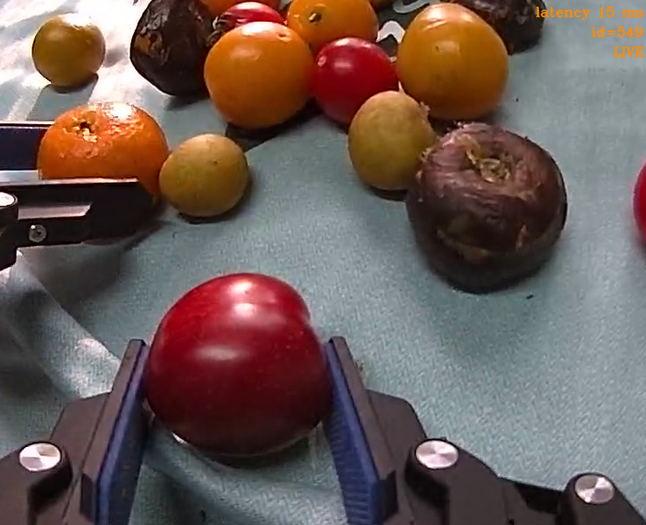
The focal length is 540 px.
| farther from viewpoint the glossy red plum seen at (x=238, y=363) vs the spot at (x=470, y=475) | the glossy red plum seen at (x=238, y=363) |
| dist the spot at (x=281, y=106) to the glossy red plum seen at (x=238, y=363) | 106mm |
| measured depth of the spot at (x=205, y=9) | 196mm |
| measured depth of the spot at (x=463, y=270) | 129mm |
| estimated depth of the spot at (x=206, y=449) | 103mm |
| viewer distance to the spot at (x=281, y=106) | 176mm |
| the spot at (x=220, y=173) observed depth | 157mm |
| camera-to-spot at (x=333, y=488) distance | 104mm |
